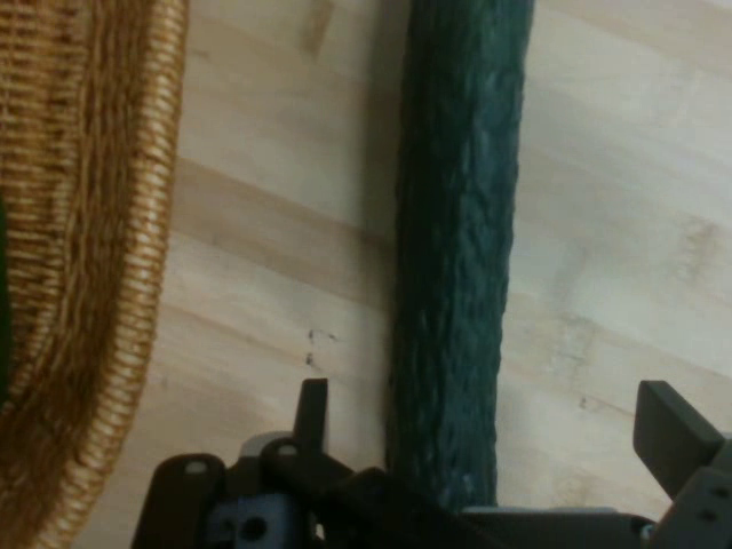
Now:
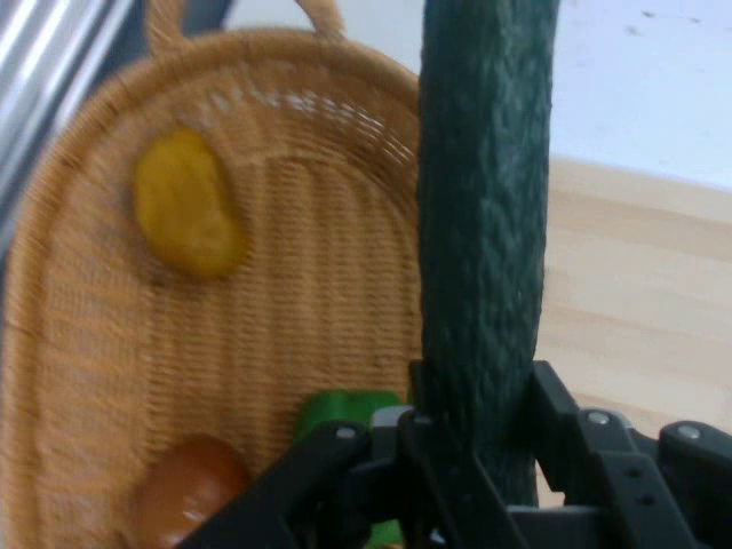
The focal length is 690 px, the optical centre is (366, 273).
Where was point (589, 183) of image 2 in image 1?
out of view
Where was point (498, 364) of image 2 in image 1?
moved
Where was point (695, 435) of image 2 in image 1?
moved
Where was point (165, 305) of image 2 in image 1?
out of view
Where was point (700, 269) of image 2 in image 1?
[572, 69]
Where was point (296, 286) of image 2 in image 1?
out of view
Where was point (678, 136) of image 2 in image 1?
out of view
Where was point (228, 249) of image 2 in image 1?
out of view
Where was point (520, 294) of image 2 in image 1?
moved
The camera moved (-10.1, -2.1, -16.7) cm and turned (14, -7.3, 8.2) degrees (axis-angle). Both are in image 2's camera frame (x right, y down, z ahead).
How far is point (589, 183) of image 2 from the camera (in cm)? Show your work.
Match in image 1: out of view, so can't triangulate
Depth: about 43.4 cm
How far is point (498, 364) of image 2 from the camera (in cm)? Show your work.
Match in image 1: it moved, so can't triangulate
Depth: about 15.0 cm
